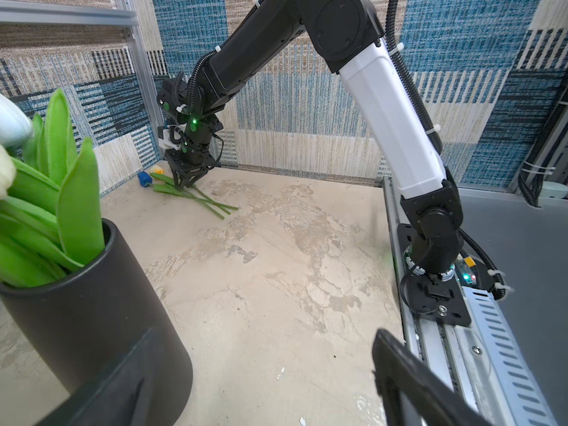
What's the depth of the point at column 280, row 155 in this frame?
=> 735mm
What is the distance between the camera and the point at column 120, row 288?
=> 160mm
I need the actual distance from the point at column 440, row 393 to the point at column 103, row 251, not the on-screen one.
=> 179mm
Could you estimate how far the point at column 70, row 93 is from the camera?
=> 527mm
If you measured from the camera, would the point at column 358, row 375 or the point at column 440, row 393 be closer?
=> The point at column 440, row 393
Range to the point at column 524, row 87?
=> 512mm
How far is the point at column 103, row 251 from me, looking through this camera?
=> 148mm
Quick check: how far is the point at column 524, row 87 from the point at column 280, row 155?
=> 543mm
